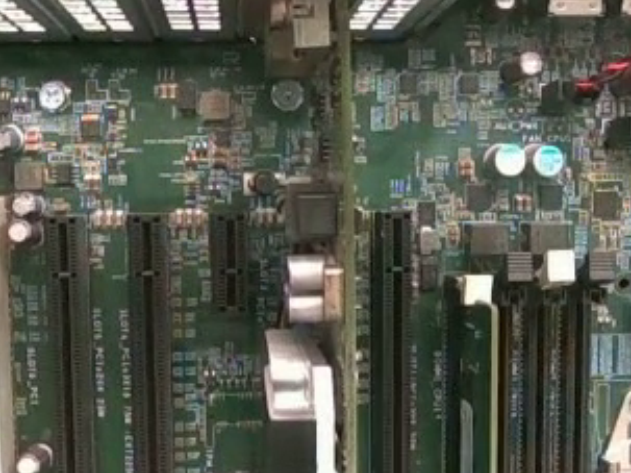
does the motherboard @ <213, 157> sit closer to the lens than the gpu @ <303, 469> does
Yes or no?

No

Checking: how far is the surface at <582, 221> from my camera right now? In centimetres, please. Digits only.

21.8

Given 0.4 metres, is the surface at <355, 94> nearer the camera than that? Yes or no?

Yes

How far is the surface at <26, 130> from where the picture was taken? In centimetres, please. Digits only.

20.4

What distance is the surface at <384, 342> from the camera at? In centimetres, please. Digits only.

21.1

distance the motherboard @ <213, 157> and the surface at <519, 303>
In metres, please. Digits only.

0.086

